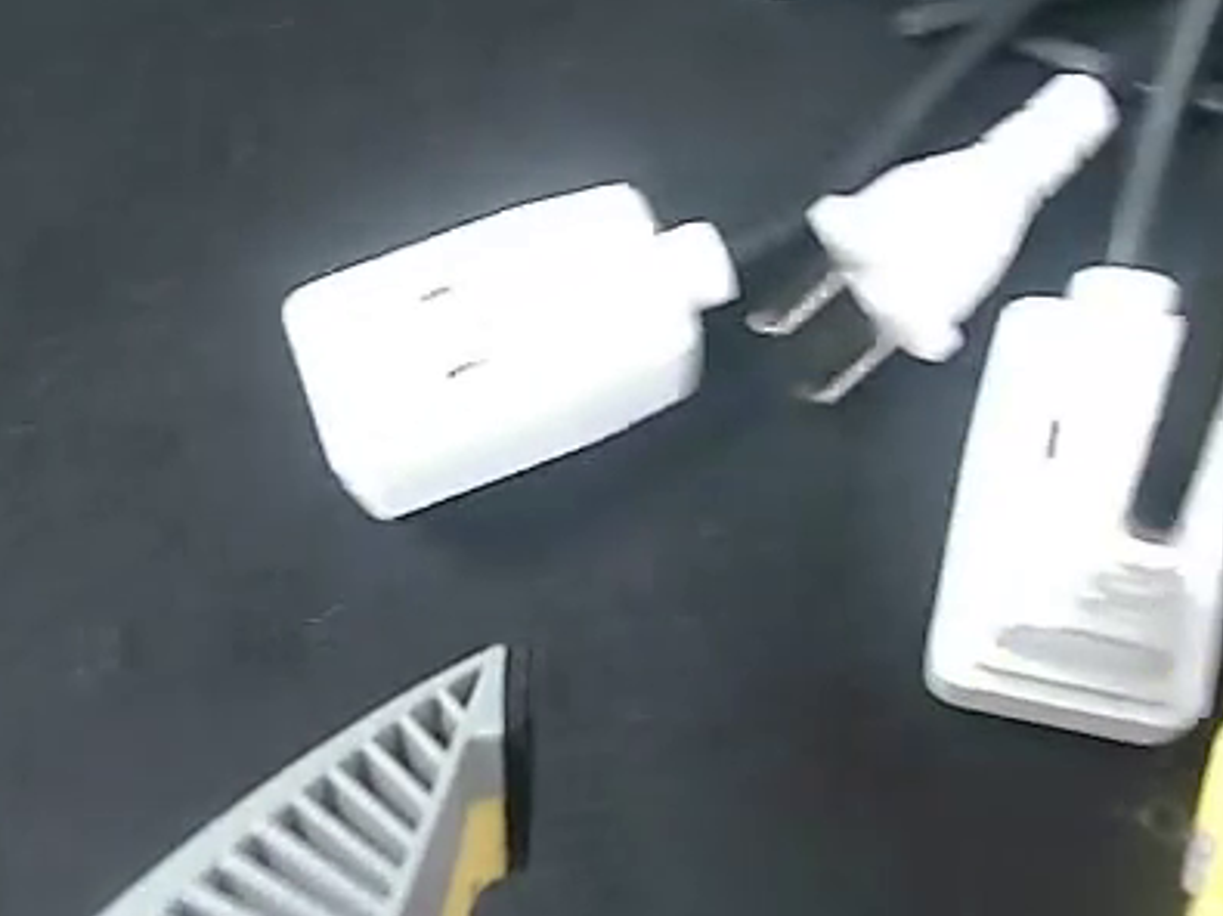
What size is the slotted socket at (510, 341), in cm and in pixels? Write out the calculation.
Real size ≈ 5.7 cm
Endpoints: (310, 416), (731, 260)
Size in pixels = √((731 - 310)² + (416 - 260)²) = 449 px
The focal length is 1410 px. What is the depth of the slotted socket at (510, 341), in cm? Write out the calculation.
Distance = focal length × real size / size in pixels = 1410 × 5.7 / 449 = 17.9 cm
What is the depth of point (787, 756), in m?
0.172
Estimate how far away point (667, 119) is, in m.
0.196
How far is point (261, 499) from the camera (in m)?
0.194
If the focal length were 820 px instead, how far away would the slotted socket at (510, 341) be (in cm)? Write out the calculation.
Distance = focal length × real size / size in pixels = 820 × 5.7 / 449 = 10.4 cm
